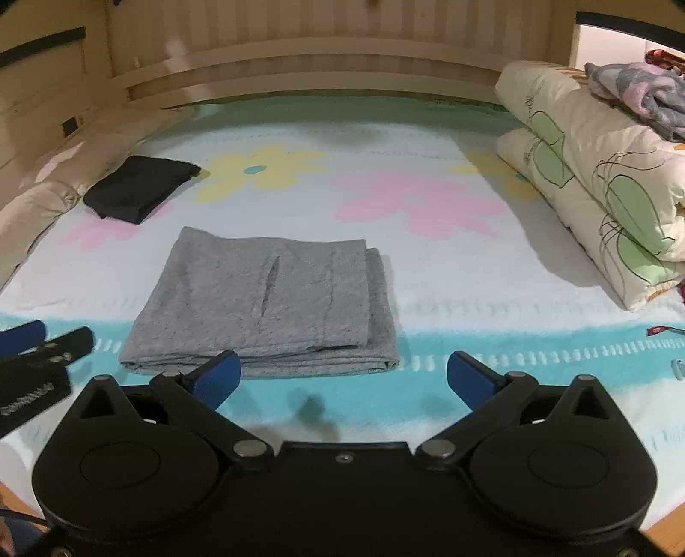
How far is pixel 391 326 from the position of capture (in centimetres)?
32.3

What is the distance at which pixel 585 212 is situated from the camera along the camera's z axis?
0.42 metres

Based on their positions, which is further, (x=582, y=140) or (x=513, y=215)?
(x=513, y=215)

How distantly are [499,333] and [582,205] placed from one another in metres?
0.31

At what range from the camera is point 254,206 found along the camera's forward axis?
53.0 cm

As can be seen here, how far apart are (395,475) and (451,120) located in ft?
3.53

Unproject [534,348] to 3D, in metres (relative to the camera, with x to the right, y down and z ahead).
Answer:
(0.213, 0.068, 0.319)

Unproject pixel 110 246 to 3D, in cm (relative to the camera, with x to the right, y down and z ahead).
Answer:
(-43.5, -7.8, 45.5)

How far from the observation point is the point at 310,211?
0.51m

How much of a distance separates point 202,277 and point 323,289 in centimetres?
15.8

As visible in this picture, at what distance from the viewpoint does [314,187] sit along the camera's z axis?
576mm

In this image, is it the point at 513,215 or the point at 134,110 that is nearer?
the point at 513,215

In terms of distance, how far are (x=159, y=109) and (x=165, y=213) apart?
84.8 centimetres

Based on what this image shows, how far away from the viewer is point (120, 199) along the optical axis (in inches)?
20.34

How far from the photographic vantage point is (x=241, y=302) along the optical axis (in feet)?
1.07

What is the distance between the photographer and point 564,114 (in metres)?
0.39

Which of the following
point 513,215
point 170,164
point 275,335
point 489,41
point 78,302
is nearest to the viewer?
point 275,335

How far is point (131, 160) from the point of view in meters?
0.62

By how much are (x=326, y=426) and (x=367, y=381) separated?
0.197 feet

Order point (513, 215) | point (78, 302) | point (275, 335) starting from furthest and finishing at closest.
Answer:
point (513, 215) > point (78, 302) > point (275, 335)

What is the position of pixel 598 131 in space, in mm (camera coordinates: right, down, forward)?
(380, -241, 330)

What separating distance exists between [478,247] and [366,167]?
31.1cm
